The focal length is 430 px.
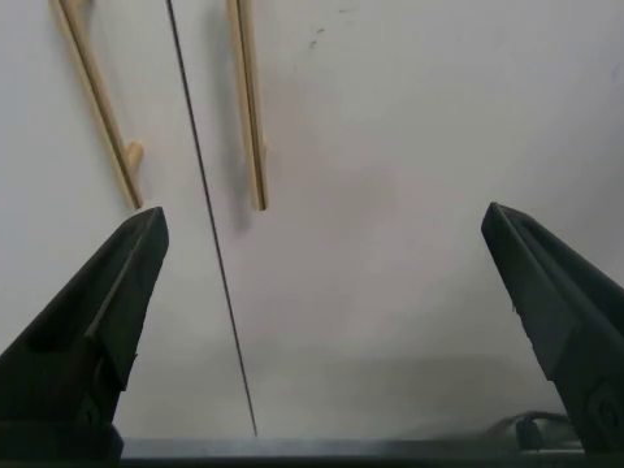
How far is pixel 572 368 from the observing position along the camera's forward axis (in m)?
0.09

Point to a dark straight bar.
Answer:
(312, 454)

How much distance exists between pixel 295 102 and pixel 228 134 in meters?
0.05

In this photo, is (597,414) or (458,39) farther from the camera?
(458,39)

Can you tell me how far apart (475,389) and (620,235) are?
11.11 inches

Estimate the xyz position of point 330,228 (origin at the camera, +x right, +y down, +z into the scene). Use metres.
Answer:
(0.015, -0.005, 0.338)

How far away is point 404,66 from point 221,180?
0.14 metres

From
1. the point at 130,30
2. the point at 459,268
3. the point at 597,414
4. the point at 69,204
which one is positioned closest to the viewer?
the point at 597,414

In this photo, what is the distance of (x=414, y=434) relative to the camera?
0.66 metres

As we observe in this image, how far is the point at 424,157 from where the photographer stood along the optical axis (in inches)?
11.67

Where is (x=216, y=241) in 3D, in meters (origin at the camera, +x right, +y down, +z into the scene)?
(-0.078, 0.006, 0.346)

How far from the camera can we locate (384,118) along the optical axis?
0.28 meters

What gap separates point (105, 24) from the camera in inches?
8.98

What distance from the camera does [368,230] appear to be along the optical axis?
13.45 inches

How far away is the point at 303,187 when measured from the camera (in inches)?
12.22

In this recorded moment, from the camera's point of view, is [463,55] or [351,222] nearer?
[463,55]

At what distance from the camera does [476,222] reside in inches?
13.35
